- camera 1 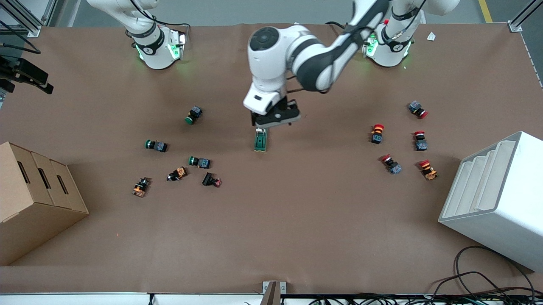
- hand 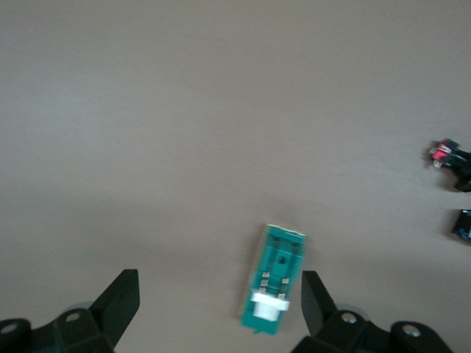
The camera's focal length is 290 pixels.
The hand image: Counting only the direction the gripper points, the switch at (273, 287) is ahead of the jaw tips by 141 millimetres.
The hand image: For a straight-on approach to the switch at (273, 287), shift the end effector 49 millimetres to the right and 69 millimetres down.
